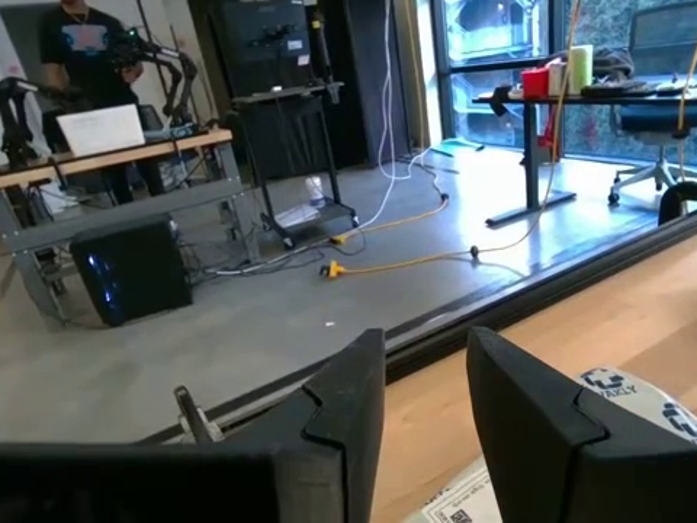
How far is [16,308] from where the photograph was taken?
313.1 cm

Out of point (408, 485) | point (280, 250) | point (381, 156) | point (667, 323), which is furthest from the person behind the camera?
point (381, 156)

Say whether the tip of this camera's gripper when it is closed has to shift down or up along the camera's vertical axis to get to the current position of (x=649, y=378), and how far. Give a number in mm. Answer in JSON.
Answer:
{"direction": "down", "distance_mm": 70}

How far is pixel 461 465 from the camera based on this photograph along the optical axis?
11.93 inches

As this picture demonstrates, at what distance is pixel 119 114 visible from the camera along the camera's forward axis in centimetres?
257.1

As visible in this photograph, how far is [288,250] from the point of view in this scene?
3339 mm

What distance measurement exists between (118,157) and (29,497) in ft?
9.306

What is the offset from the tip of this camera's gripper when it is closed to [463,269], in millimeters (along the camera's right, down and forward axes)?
(639, 26, 2516)

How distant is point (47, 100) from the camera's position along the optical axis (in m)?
2.639

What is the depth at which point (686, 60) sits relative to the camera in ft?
8.810

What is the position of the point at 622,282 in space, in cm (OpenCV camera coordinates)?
(29.0, 2.2, 47.4)

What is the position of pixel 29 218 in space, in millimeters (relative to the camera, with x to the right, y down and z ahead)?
(-1829, -246, 2821)

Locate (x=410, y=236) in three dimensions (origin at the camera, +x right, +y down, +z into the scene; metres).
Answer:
(0.429, -0.174, 3.215)

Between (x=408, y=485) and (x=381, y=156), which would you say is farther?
(x=381, y=156)

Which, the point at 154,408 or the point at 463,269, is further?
the point at 463,269

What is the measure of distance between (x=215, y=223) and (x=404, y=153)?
2527 mm

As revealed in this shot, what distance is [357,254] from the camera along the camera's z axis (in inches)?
120.43

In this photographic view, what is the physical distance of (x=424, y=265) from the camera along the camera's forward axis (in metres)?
2.768

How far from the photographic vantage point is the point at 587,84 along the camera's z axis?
7.715ft

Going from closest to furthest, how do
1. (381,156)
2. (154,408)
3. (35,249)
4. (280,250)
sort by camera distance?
1. (154,408)
2. (35,249)
3. (280,250)
4. (381,156)

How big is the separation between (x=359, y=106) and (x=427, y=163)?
3.010ft

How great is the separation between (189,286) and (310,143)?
1368mm

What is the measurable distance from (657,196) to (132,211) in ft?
11.189

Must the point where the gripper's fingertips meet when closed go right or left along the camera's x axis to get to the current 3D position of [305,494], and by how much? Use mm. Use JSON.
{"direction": "left", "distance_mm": 22}

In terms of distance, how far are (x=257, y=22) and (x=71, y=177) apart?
1.480 metres

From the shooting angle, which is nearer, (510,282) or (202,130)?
(510,282)

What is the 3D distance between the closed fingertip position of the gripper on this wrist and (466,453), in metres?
0.238
